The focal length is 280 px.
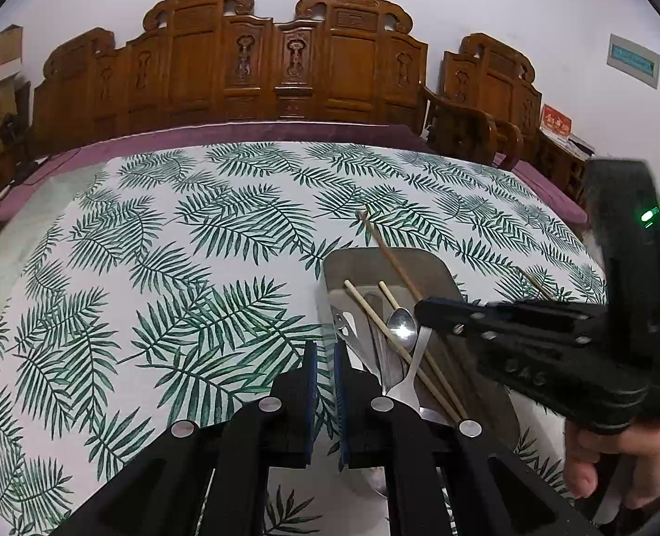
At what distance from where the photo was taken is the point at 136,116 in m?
0.939

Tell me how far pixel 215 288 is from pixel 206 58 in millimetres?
1187

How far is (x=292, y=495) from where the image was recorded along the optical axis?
15.1 cm

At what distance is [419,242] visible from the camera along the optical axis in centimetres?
36.7

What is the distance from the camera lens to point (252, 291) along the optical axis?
0.281 m

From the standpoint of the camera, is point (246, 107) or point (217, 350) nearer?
point (217, 350)

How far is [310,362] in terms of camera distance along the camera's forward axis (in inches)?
4.17

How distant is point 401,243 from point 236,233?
21.3cm

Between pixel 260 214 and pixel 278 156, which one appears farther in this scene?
pixel 278 156

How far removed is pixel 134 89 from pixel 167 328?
1.319m

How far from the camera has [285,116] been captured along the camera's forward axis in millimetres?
1088

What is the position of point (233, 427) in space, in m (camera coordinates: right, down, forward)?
(-0.027, 0.045, 0.067)

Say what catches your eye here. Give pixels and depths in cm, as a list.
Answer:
- leaf-print tablecloth [165, 251]: 30.6 cm

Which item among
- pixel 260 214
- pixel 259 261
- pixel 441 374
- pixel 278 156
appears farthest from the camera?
pixel 278 156

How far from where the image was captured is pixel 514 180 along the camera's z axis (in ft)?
2.177

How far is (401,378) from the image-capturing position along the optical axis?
225mm

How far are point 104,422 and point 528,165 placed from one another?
1811mm

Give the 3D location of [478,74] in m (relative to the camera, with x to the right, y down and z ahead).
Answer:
(0.758, -0.994, 1.053)
